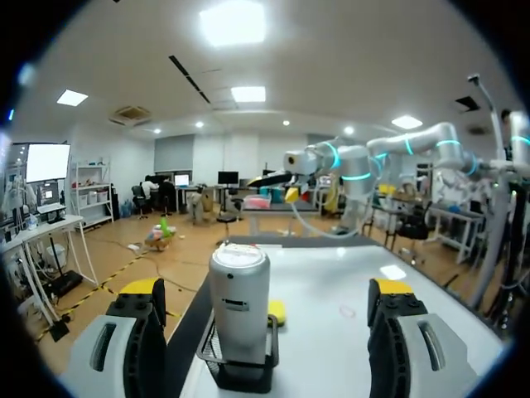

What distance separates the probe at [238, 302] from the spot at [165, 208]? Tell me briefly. I'd say 17.0 feet.
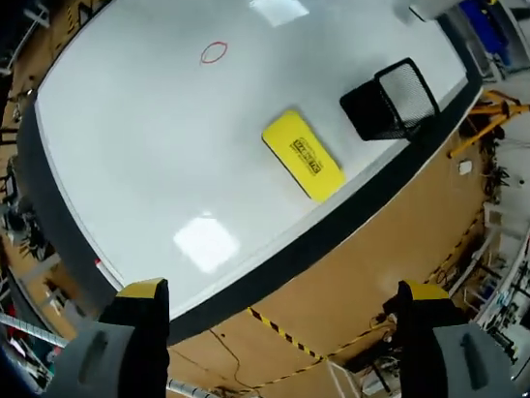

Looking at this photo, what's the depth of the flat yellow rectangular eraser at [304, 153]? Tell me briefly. Approximately 0.7 feet.
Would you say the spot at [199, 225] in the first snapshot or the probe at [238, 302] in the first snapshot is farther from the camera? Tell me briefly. It's the spot at [199, 225] in the first snapshot.
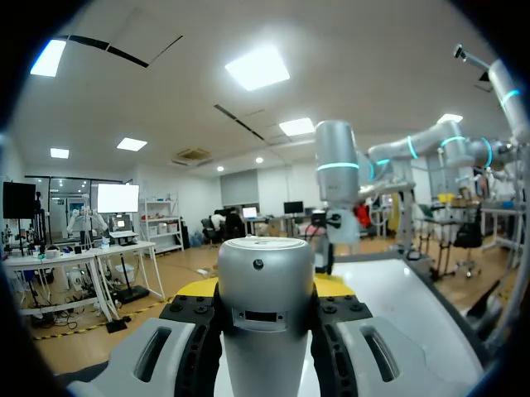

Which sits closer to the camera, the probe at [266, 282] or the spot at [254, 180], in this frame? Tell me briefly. Going with the probe at [266, 282].
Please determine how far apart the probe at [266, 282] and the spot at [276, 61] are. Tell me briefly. They're about 6.7 feet apart.
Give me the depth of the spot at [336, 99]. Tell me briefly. Looks like 7.5 feet.
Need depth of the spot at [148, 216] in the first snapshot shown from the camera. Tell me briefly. Around 13.2 feet.
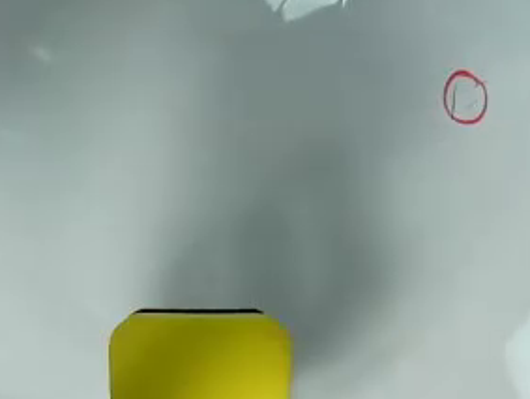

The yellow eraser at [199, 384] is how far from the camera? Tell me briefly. The depth is 0.3 feet.
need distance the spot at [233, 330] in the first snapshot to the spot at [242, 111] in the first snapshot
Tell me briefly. I get 13.3 feet.
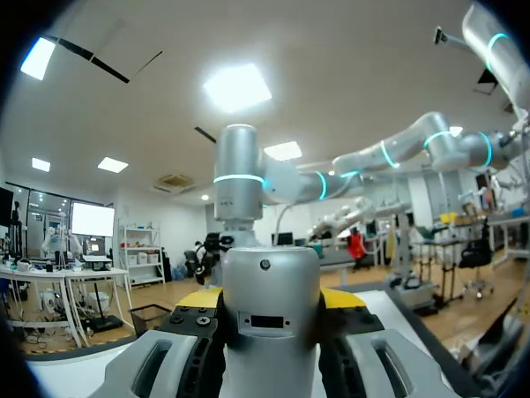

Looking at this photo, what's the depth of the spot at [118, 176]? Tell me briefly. Its depth is about 11.2 feet.
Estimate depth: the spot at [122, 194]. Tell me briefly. Around 12.8 feet.
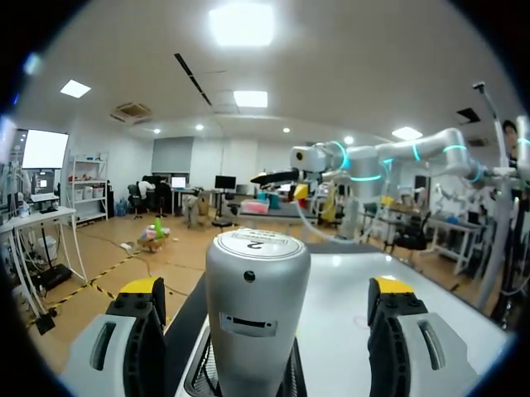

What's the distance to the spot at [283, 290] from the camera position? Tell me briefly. It's about 0.2 feet away.
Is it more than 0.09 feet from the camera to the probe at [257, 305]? Yes.
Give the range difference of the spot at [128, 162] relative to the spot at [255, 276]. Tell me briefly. The gap is 11.9 feet.
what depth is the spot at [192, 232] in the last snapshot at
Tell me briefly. Roughly 10.4 feet from the viewpoint.
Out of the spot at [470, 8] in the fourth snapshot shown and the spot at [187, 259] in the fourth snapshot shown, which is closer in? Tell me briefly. It looks like the spot at [187, 259] in the fourth snapshot shown is nearer.
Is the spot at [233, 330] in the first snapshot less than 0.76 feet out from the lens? Yes.
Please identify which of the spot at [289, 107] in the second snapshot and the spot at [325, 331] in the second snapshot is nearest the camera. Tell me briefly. It looks like the spot at [289, 107] in the second snapshot is nearer.
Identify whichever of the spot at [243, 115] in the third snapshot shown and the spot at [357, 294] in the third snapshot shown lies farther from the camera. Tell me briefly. Looks like the spot at [243, 115] in the third snapshot shown.
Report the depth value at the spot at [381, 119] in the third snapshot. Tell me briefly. Estimated at 9.0 feet.
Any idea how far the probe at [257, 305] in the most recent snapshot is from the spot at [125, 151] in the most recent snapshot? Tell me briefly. About 17.9 feet, straight-line.
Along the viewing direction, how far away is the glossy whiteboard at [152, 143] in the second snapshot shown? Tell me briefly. Depth: 0.8 feet.
